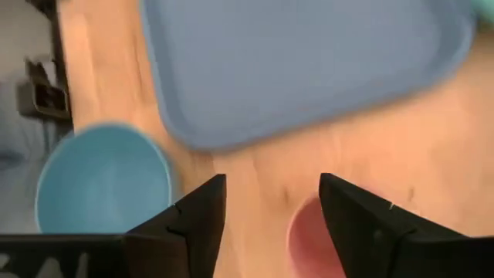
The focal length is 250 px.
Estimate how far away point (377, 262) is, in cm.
6.6
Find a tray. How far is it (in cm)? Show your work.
Pixel: (268, 65)
Endpoints: (153, 74), (446, 74)
Apparent size = 446 - 153 = 293 px
Physical size: about 31.5 cm
Depth = focal length * physical size / apparent size = 250 * 31.5 / 293 = 26.9 cm
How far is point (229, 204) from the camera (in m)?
0.28
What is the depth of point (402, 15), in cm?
27.2
